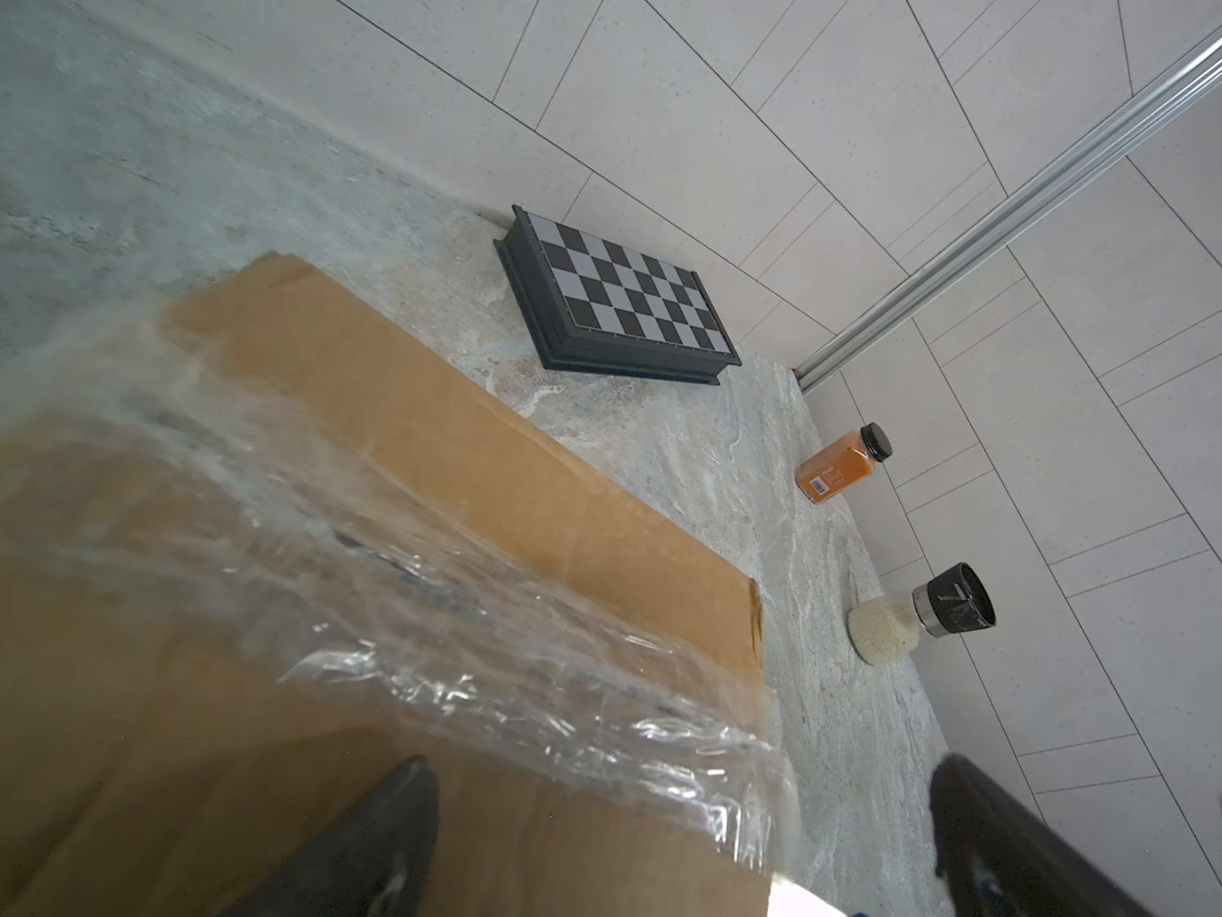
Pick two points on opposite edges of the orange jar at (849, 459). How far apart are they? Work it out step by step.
Physical size ≈ 11.3 cm
Endpoints: (801, 489), (886, 437)
Size in pixels = √((886 − 801)² + (489 − 437)²) = 100 px
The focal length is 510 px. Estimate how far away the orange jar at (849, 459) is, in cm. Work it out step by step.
Distance from the camera = focal length × physical size ÷ size in pixels = 510 × 11.3 ÷ 100 = 57.6 cm
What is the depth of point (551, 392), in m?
0.41
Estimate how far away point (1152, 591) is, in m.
0.54
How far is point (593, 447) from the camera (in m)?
0.41
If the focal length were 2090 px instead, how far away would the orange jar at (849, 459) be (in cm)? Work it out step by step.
Distance from the camera = focal length × physical size ÷ size in pixels = 2090 × 11.3 ÷ 100 = 236.2 cm
